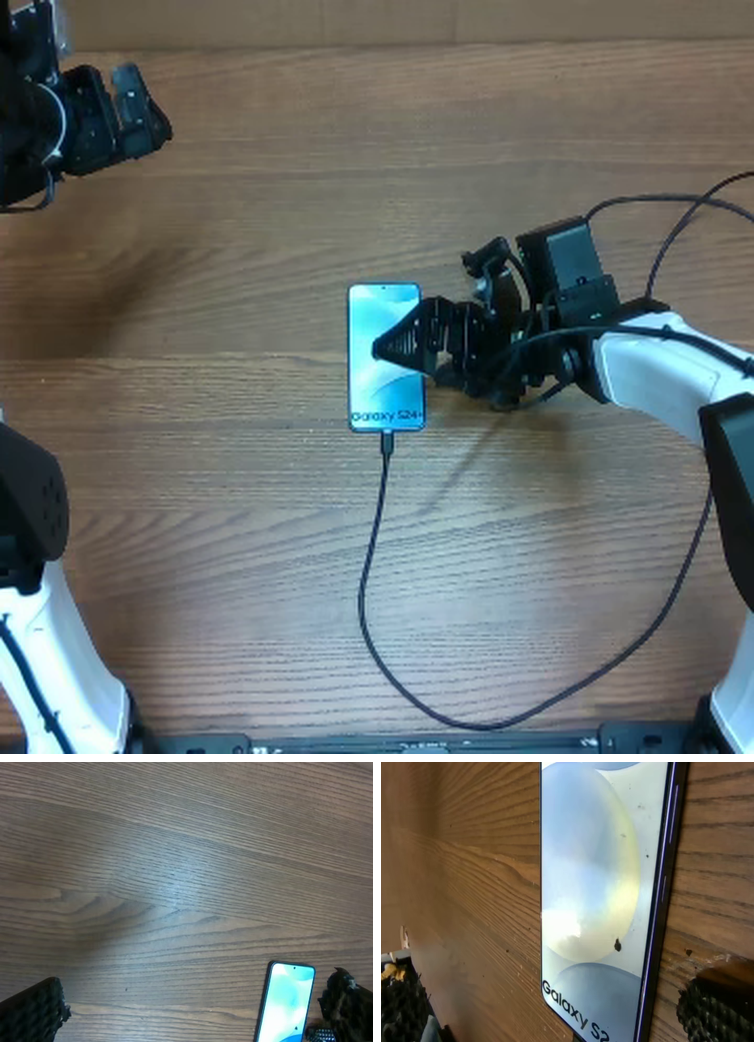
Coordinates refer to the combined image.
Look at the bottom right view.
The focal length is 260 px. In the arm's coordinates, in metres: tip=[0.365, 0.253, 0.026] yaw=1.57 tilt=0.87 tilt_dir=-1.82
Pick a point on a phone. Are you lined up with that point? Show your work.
Phone: pixel (596, 889)
Spot straight below the gripper: (613, 964)
Gap right in the image ≈ -0.011 m
Gap up in the image ≈ 0.032 m
Image right, in the arm's axes = (cos(yaw), sin(yaw)) = (cos(1.57), sin(1.57)) = (0.001, 1.000)
Image up, in the arm's axes = (-sin(yaw), cos(yaw)) = (-1.000, 0.001)
Move = gap right × image right + gap up × image up = -0.011 × (0.001, 1.000) + 0.032 × (-1.000, 0.001) = (-0.032, -0.011) m
Goal = tip + move = (0.365, 0.253) + (-0.032, -0.011) = (0.333, 0.242) m
Distance to move = √((-0.032)² + (-0.011)²) = 0.034 m
Lined up (within 0.02 m)? 0.034 ≥ 0.02, so no
